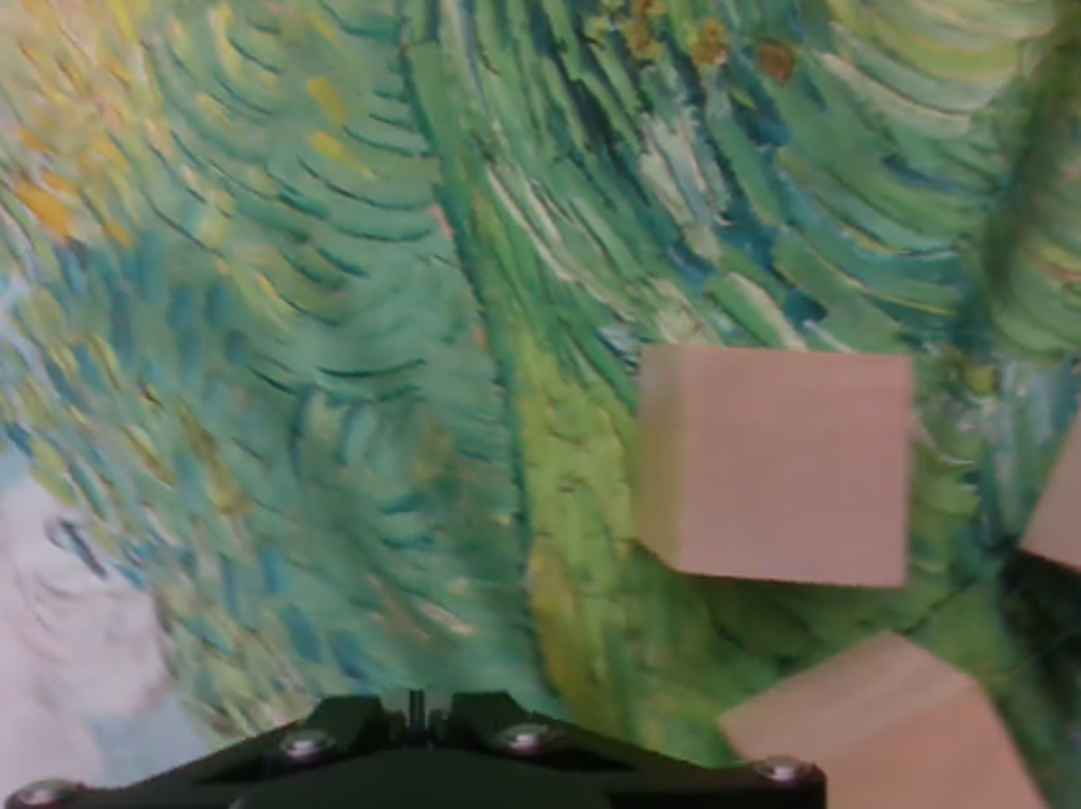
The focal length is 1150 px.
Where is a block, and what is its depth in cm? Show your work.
Location: (774, 426)
Opposite edges: (767, 579), (778, 352)
Size in the image = √((778 − 767)² + (579 − 352)²) = 227 px
Real size ≈ 5.8 cm
Distance = focal length × real size / size in the image = 1150 × 5.8 / 227 = 29.4 cm
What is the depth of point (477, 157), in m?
0.346
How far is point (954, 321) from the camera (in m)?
0.342
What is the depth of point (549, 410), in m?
0.349
